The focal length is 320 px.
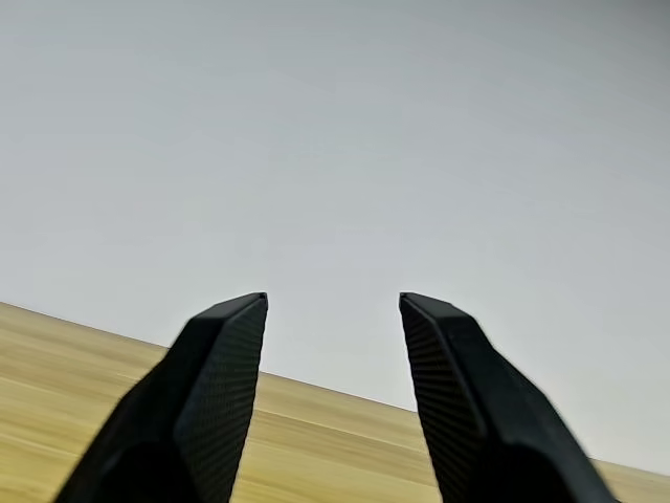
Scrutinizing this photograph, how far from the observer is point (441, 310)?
0.077 m

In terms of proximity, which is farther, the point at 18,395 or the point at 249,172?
the point at 249,172

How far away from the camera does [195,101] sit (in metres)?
0.599

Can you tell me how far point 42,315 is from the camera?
2.148 feet

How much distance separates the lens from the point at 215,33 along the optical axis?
0.583m

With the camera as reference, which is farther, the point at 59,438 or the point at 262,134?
the point at 262,134

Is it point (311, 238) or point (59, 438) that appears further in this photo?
point (311, 238)

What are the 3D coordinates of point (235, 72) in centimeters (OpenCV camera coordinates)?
(-18.7, -37.0, 59.1)

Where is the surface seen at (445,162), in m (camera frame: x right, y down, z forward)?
(0.209, -0.207, 0.606)

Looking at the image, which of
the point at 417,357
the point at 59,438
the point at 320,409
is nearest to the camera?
the point at 417,357

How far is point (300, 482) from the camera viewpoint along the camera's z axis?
36.2cm

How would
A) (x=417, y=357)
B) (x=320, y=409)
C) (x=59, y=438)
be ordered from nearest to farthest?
(x=417, y=357) < (x=59, y=438) < (x=320, y=409)

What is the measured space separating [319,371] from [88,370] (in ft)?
1.289

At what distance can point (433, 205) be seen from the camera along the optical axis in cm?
62.2

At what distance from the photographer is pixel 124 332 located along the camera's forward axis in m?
0.663

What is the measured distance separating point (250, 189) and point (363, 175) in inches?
8.72

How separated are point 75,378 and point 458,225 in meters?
0.681

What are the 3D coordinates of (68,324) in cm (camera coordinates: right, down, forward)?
(-54.8, 10.7, 65.1)

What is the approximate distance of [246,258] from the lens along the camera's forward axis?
2.101 ft

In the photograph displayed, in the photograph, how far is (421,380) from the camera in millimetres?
79

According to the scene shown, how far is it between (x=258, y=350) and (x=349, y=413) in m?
0.551

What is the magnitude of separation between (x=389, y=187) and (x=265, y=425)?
46.7 centimetres

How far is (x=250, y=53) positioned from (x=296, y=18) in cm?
10.4
